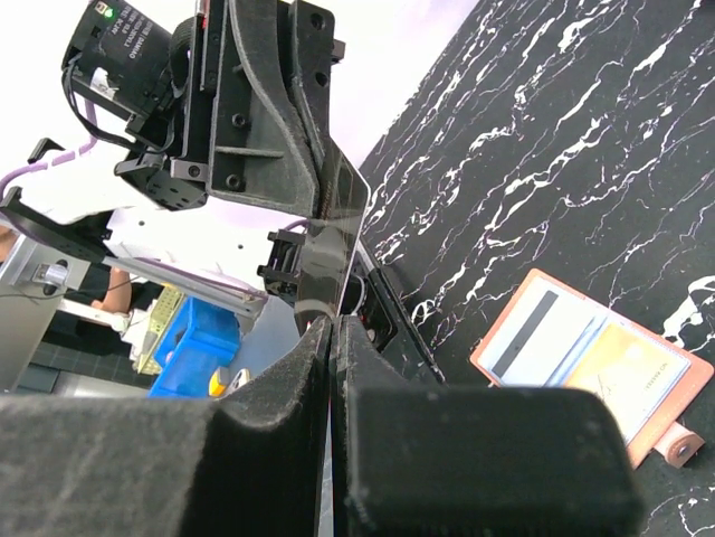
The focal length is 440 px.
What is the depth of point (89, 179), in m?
0.392
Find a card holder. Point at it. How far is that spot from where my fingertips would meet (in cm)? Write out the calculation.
Where the fingertips would meet: pixel (334, 322), depth ≈ 14.9 cm
Card holder: pixel (552, 338), depth ≈ 35.2 cm
Ahead = object depth - fingertip depth = 35.2 - 14.9 = 20.3 cm
Right of the fingertips ≈ 16.4 cm
Down from the fingertips ≈ 3.6 cm
Total distance = sqrt(ahead^2 + right^2 + down^2) = sqrt(20.3^2 + 16.4^2 + 3.6^2) = 26.3 cm
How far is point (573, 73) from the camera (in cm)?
46.2
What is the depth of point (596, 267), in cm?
35.5
